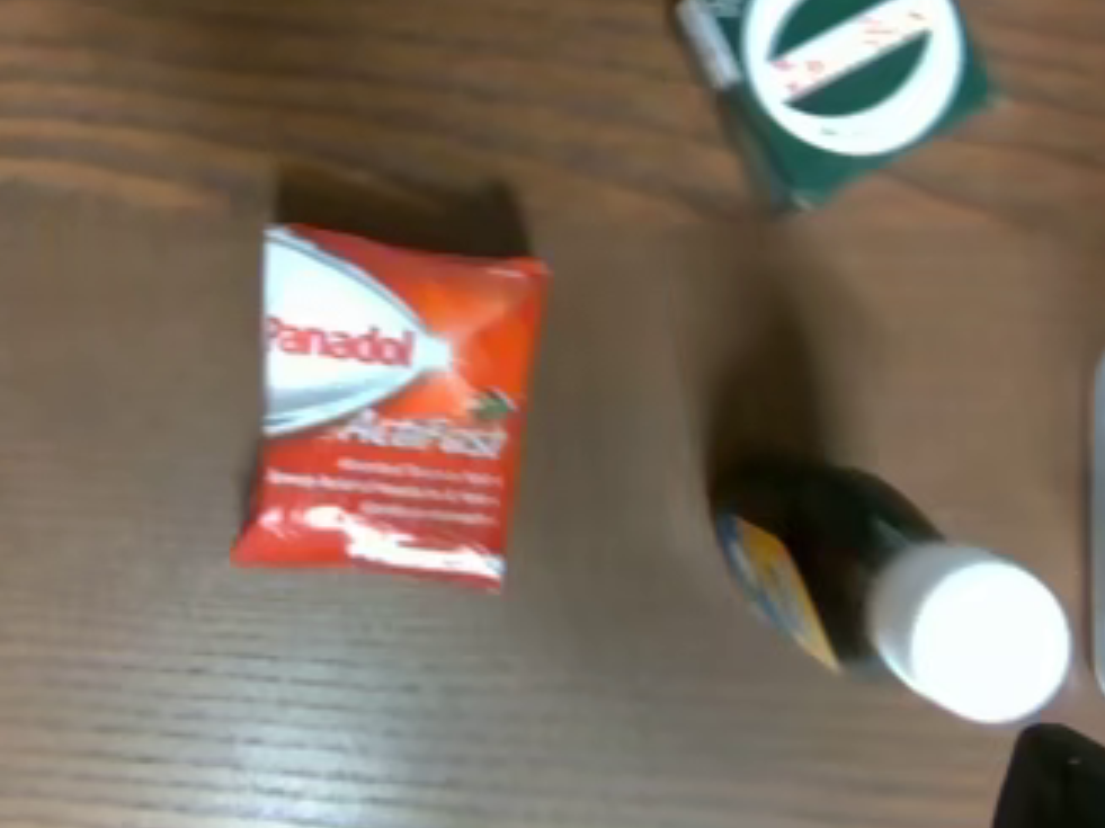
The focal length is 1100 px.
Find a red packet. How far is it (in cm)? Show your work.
Position in the image: (397, 326)
Edges: (373, 566), (407, 250)
Size in pixels = sqrt((407 - 373)^2 + (566 - 250)^2) = 318 px
Physical size ≈ 7.9 cm
Distance = focal length * physical size / size in pixels = 1100 * 7.9 / 318 = 27.3 cm
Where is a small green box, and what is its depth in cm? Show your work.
Position in the image: (826, 32)
Edges: (722, 113), (955, 4)
Size in pixels = sqrt((955 - 722)^2 + (113 - 4)^2) = 257 px
Physical size ≈ 6.7 cm
Distance = focal length * physical size / size in pixels = 1100 * 6.7 / 257 = 28.7 cm
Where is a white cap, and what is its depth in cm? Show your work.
Position in the image: (968, 623)
Edges: (933, 702), (1003, 563)
Size in pixels = sqrt((1003 - 933)^2 + (702 - 563)^2) = 156 px
Physical size ≈ 3.0 cm
Distance = focal length * physical size / size in pixels = 1100 * 3.0 / 156 = 21.2 cm
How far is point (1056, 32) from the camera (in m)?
0.321
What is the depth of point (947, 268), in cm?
32.1
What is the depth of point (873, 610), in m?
0.224
